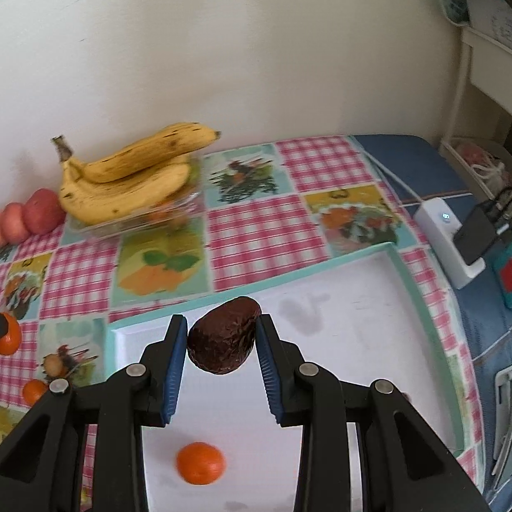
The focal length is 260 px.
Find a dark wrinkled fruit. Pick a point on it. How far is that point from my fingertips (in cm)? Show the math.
Where the fingertips would meet: pixel (220, 326), depth: about 12.9 cm
Dark wrinkled fruit: pixel (220, 341), depth: about 11.2 cm
Ahead = object depth - fingertip depth = 11.2 - 12.9 = -1.7 cm
Right of the fingertips: about 0.0 cm
Down from the fingertips: about 0.2 cm
Straight-line distance = sqrt(ahead^2 + right^2 + down^2) = sqrt((-1.7)^2 + 0.0^2 + 0.2^2) = 1.7 cm
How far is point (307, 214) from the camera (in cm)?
29.2
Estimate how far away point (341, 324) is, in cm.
20.9
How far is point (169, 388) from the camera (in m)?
0.071
